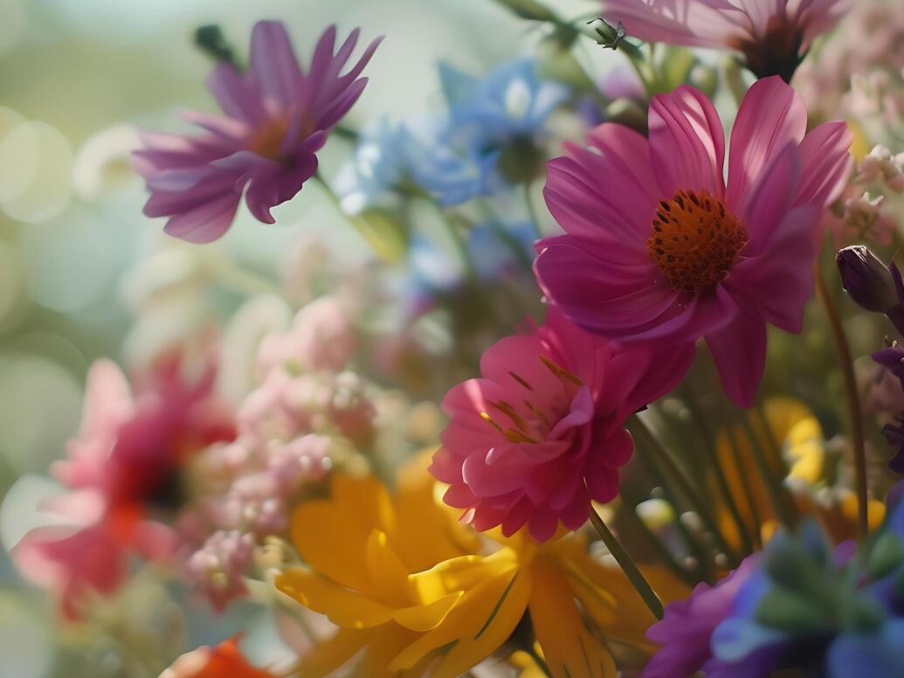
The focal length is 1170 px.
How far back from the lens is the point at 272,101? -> 31.4 cm
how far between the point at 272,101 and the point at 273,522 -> 11.7 cm
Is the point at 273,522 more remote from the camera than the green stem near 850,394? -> Yes
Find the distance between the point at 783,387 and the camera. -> 35.7 cm
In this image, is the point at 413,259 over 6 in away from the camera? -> Yes
